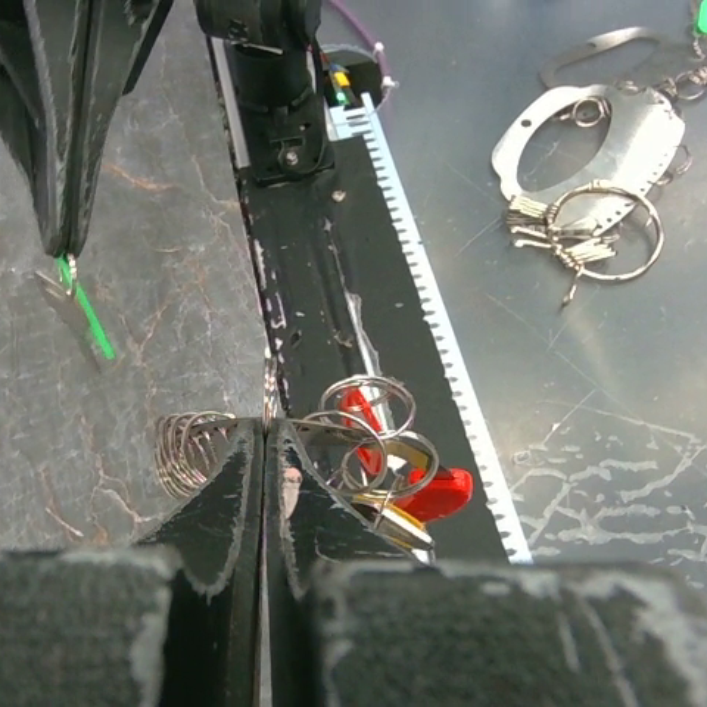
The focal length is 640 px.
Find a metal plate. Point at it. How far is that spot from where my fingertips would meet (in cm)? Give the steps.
Where the fingertips would meet: pixel (265, 435), depth ≈ 14.9 cm
Metal plate: pixel (629, 162), depth ≈ 50.0 cm
Forward = object depth − fingertip depth = 50.0 − 14.9 = 35.1 cm
Right of the fingertips ≈ 28.3 cm
Down from the fingertips ≈ -17.1 cm
Straight-line distance = √(forward² + right² + down²) = √(35.1² + 28.3² + (-17.1)²) = 48.2 cm
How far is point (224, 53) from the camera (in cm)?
59.8
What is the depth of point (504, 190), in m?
0.51
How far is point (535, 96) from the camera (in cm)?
55.1
